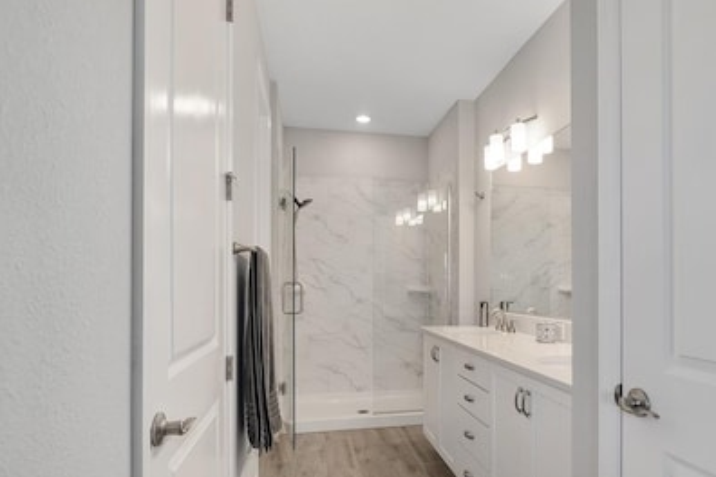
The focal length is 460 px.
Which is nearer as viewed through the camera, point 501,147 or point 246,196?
point 246,196

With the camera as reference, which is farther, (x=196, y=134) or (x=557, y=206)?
(x=557, y=206)

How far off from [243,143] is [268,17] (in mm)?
977

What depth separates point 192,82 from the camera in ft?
4.19

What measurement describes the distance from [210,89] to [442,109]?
2.74m

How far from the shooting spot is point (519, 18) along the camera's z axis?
8.39 feet

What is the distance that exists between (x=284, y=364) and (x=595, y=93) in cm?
297

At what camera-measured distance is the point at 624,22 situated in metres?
1.10

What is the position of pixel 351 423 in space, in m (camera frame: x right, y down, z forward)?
(-0.03, 1.50, 3.63)

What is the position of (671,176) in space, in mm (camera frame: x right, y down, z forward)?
(683, -134, 946)

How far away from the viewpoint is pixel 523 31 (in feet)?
8.77

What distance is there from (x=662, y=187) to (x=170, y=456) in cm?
124

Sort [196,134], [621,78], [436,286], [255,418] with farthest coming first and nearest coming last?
[436,286] > [255,418] > [196,134] > [621,78]

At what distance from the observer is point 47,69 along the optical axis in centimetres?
64

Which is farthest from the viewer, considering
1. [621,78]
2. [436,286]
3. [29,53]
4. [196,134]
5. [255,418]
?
[436,286]

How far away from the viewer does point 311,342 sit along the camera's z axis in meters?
4.26

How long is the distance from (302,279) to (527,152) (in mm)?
2348

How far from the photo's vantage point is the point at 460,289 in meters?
3.55

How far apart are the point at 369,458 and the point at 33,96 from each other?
9.60 feet

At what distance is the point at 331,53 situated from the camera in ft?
10.1

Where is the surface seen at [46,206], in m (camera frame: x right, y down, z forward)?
(-0.37, -0.03, 0.63)

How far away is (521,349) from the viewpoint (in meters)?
2.18
